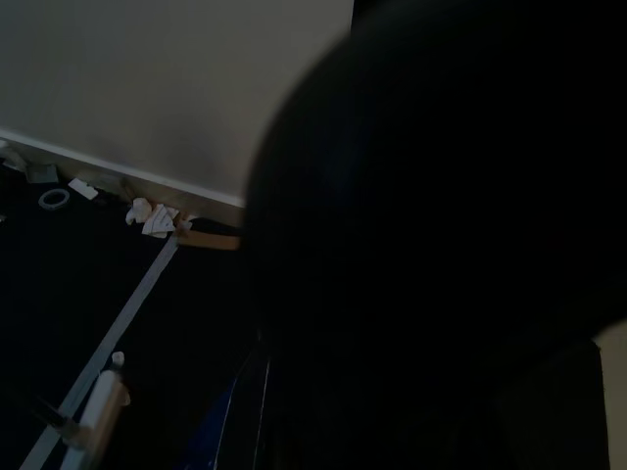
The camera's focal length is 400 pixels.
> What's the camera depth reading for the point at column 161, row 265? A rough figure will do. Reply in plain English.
Depth: 80 centimetres.
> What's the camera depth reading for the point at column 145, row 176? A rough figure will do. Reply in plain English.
Depth: 82 centimetres.
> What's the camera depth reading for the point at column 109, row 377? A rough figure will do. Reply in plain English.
Depth: 64 centimetres.
